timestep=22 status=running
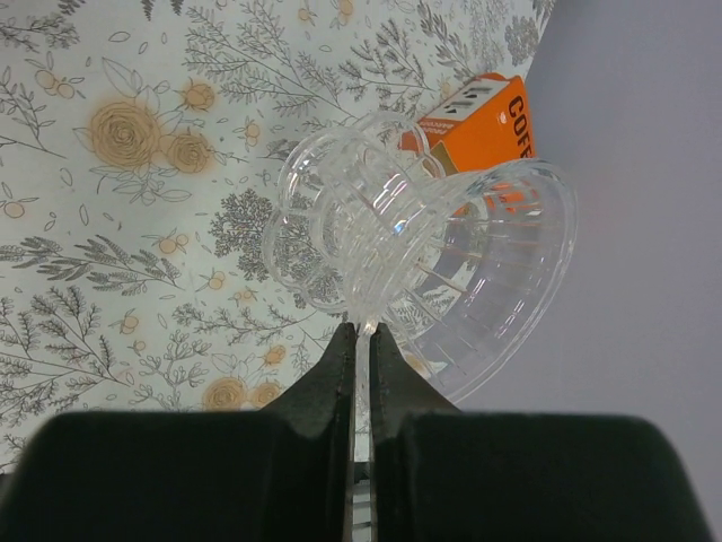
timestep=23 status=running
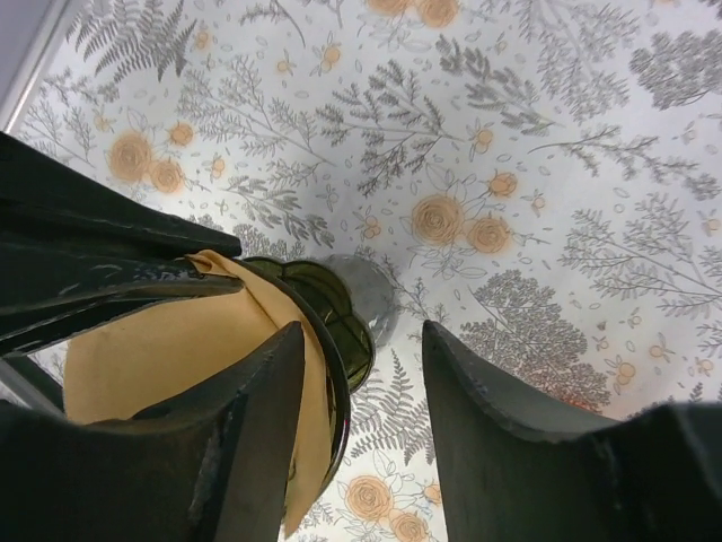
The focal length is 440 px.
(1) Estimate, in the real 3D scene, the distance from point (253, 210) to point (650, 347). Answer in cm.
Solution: 32.6 centimetres
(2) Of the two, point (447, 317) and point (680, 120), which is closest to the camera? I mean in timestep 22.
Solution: point (447, 317)
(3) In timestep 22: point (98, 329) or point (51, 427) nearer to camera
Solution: point (51, 427)
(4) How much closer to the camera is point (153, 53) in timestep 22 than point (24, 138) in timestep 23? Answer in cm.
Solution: 13.8 centimetres
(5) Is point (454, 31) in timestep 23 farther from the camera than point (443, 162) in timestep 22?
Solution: no
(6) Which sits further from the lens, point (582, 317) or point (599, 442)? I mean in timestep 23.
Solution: point (582, 317)
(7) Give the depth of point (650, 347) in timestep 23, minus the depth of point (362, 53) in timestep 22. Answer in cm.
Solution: -5.9 centimetres
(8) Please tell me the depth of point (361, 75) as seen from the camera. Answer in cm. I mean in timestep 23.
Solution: 34.9 centimetres
